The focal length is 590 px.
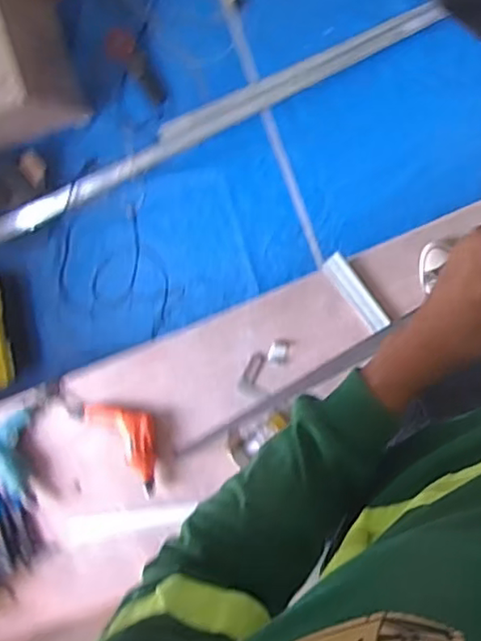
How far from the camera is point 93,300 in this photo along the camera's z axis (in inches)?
90.31

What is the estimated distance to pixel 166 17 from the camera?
196.8 centimetres

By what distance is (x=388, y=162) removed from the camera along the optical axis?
1986 mm

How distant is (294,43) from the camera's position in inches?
78.77

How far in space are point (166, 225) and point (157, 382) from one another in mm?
801

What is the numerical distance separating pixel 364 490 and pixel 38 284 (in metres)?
2.024

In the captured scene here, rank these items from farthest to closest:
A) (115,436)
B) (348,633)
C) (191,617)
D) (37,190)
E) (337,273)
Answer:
1. (37,190)
2. (115,436)
3. (337,273)
4. (191,617)
5. (348,633)

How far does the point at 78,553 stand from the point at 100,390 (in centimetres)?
48.2

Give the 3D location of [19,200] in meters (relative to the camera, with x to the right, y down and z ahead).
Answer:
(-0.700, -0.411, 2.197)

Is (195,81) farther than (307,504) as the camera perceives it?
Yes

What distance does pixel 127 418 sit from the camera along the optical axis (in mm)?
1555

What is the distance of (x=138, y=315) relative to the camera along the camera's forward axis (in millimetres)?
2222

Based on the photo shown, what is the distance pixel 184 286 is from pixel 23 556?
3.062 feet

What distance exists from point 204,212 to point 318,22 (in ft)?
2.513

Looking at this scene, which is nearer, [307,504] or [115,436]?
[307,504]

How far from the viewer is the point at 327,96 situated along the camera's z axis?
1972 millimetres

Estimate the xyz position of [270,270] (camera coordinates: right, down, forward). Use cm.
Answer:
(12.1, -18.3, 214.3)

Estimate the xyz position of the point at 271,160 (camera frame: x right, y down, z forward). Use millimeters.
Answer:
(116, -545, 2016)

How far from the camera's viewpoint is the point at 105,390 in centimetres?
163.7

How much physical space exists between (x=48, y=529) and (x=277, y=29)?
164.9 centimetres

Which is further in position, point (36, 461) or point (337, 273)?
point (36, 461)

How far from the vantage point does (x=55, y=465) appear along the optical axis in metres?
1.682

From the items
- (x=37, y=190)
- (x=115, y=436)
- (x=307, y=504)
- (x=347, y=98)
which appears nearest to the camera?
(x=307, y=504)
